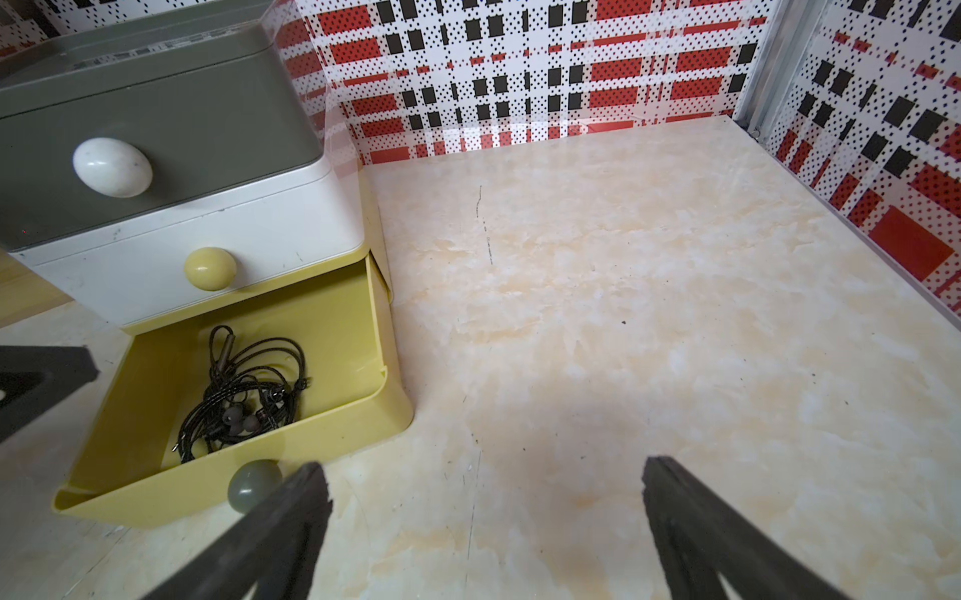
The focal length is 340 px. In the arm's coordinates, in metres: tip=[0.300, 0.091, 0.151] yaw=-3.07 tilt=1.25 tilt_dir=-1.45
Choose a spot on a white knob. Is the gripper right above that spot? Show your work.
White knob: at (111, 168)
Spot straight below the gripper: (520, 573)
Offset right in the image ≈ -0.193 m
Offset up in the image ≈ 0.136 m
Image right, in the arm's axes = (cos(yaw), sin(yaw)) = (cos(-3.07), sin(-3.07)) = (-0.997, -0.072)
Image up, in the arm's axes = (-sin(yaw), cos(yaw)) = (0.072, -0.997)
Move = offset right × image right + offset up × image up = -0.193 × (-0.997, -0.072) + 0.136 × (0.072, -0.997) = (0.202, -0.122) m
Target = tip + move = (0.300, 0.091) + (0.202, -0.122) = (0.502, -0.031) m
Distance to move = √(0.202² + (-0.122)²) = 0.236 m
Lined up (within 0.02 m)? 0.236 ≥ 0.02, so no
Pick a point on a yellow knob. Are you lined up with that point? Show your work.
Yellow knob: at (208, 268)
Spot straight below the gripper: (520, 573)
Offset right in the image ≈ -0.193 m
Offset up in the image ≈ 0.141 m
Image right, in the arm's axes = (cos(yaw), sin(yaw)) = (cos(-3.07), sin(-3.07)) = (-0.997, -0.072)
Image up, in the arm's axes = (-sin(yaw), cos(yaw)) = (0.072, -0.997)
Move = offset right × image right + offset up × image up = -0.193 × (-0.997, -0.072) + 0.141 × (0.072, -0.997) = (0.203, -0.127) m
Target = tip + move = (0.300, 0.091) + (0.203, -0.127) = (0.503, -0.036) m
Distance to move = √(0.203² + (-0.127)²) = 0.239 m
Lined up (within 0.02 m)? 0.239 ≥ 0.02, so no
